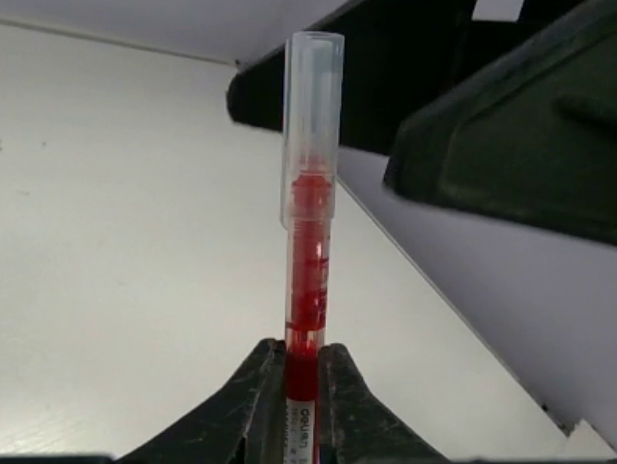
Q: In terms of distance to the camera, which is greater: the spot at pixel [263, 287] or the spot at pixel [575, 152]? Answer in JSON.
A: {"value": "spot at pixel [263, 287]"}
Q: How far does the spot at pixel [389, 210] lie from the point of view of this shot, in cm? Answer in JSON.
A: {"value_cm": 89.5}
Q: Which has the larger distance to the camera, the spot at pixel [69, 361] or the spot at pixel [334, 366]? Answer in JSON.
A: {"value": "spot at pixel [69, 361]"}
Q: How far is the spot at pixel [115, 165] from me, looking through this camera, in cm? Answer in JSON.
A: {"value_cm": 59.0}
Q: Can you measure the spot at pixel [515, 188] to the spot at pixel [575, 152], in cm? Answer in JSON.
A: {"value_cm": 1.4}
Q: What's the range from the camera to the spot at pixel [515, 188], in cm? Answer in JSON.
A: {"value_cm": 11.0}
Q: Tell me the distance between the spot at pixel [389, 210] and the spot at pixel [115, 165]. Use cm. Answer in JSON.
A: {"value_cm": 42.8}
